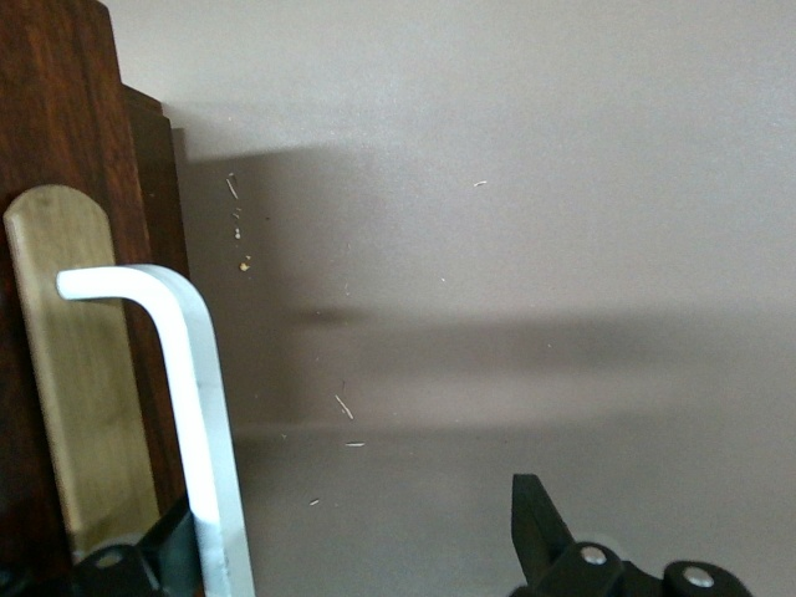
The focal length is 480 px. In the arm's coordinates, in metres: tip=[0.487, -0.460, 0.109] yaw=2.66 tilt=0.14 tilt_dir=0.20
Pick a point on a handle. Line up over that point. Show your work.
Handle: pixel (198, 412)
Going straight down, the gripper lands at: (405, 375)
Error right in the picture ≈ -0.034 m
Error up in the picture ≈ 0.044 m (as if seen from straight overhead; perspective puts the point's pixel below the landing spot)
Picture right, in the arm's axes = (cos(yaw), sin(yaw)) = (cos(2.66), sin(2.66)) = (-0.886, 0.463)
Picture up, in the arm's axes = (-sin(yaw), cos(yaw)) = (-0.463, -0.886)
Move = error right × picture right + error up × picture up = -0.034 × (-0.886, 0.463) + 0.044 × (-0.463, -0.886) = (0.010, -0.055) m
New position = tip + move = (0.487, -0.460) + (0.010, -0.055) = (0.497, -0.515) m
Length of the move = √(0.010² + (-0.055)²) = 0.056 m
Lined up before the move (within 0.02 m)? 0.056 ≥ 0.02, so no
